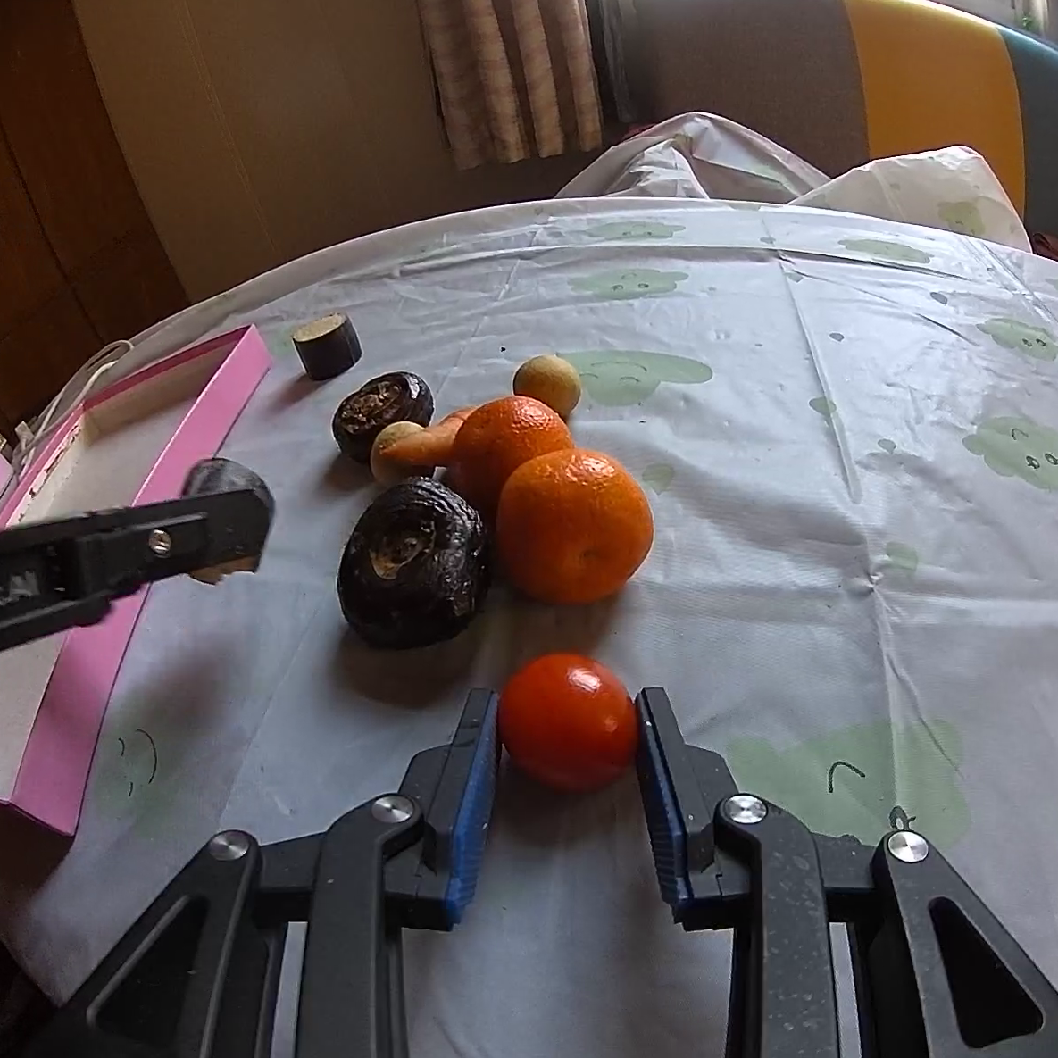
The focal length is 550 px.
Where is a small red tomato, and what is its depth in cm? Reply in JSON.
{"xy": [567, 721], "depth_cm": 10.6}
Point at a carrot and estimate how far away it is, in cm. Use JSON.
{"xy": [427, 447], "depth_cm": 16.9}
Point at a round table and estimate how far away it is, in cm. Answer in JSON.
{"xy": [971, 563], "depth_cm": 13.7}
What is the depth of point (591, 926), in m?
0.097
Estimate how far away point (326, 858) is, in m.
0.063
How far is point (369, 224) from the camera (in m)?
1.136
